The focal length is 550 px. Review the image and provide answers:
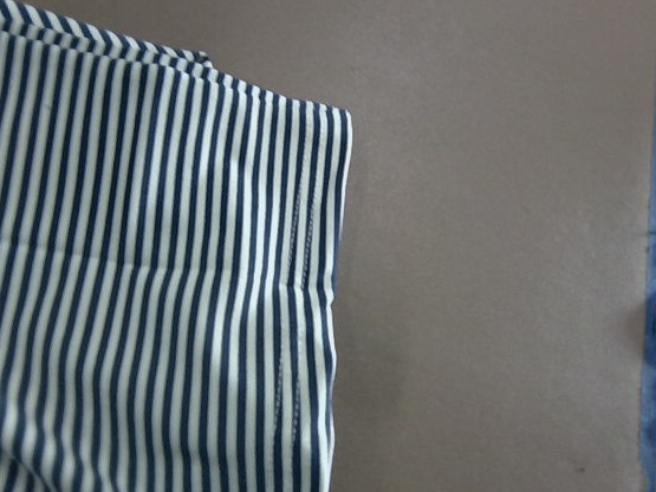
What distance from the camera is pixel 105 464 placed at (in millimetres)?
182

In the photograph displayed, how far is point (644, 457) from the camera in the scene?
9.64 inches

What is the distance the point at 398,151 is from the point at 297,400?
12.2 centimetres

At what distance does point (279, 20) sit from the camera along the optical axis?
0.257 metres

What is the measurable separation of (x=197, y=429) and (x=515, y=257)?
160 mm

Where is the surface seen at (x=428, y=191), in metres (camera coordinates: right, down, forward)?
(0.046, -0.025, 0.253)

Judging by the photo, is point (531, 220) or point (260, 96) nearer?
point (260, 96)

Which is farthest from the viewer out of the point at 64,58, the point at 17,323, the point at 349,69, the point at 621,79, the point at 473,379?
the point at 621,79

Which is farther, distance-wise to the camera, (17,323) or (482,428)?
(482,428)

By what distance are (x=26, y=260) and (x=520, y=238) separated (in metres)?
0.209

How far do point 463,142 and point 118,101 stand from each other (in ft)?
0.515

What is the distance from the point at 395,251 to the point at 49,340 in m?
0.140

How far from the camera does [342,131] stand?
0.240 m

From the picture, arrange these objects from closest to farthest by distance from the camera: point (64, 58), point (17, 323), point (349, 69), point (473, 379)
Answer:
point (17, 323) < point (64, 58) < point (473, 379) < point (349, 69)

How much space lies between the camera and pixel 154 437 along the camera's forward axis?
0.187m

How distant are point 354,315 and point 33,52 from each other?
0.164 meters

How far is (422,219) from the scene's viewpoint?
0.816ft

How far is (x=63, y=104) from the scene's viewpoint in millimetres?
211

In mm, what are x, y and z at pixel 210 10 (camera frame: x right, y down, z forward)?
(-53, -108, 249)

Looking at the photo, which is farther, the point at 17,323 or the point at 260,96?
the point at 260,96

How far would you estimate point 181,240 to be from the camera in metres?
0.209

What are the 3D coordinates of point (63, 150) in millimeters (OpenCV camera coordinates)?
(-101, -36, 207)

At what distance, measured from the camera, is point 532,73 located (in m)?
0.288
